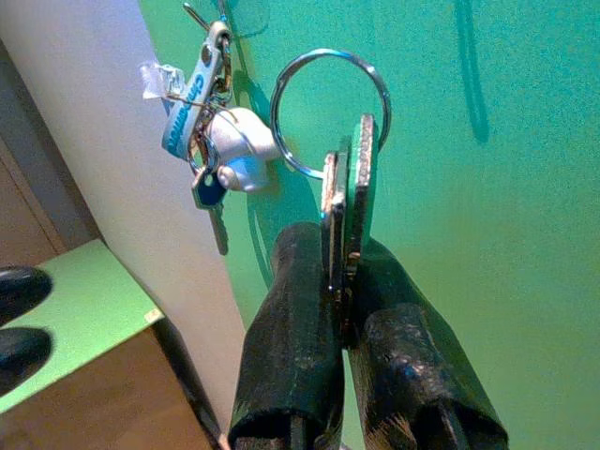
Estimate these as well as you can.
(1) What's the depth to the spot at 578,417?
Solution: Approximately 12.1 cm.
(2) Tell me how far into the scene the spot at 481,236 sits, measured from the camera.
Solution: Approximately 12.1 cm.
(3) Depth to the spot at 317,118, please.
Solution: Approximately 15.3 cm.
(4) The spot at 481,236 and the spot at 317,118: distance?
Solution: Approximately 7.6 cm.
(5) What is the depth value of the spot at 554,295?
Solution: Approximately 11.1 cm.
(6) From the camera, how far is the spot at 503,135?
Solution: Approximately 10.4 cm.
(7) distance camera the spot at 198,184
Solution: Approximately 17.7 cm.
